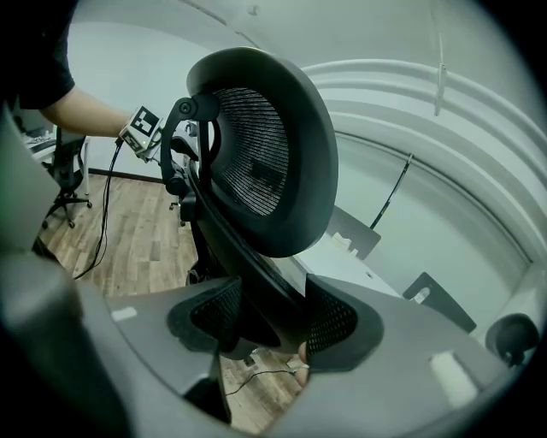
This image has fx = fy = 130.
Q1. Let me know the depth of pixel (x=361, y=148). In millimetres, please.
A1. 1096 millimetres.

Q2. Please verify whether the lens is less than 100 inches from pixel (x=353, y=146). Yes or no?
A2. Yes.

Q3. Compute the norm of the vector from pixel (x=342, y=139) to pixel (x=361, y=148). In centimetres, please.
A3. 24.7 centimetres.

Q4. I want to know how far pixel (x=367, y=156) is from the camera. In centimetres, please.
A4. 105.2 centimetres.

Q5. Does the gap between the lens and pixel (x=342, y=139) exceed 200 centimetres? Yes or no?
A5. No.

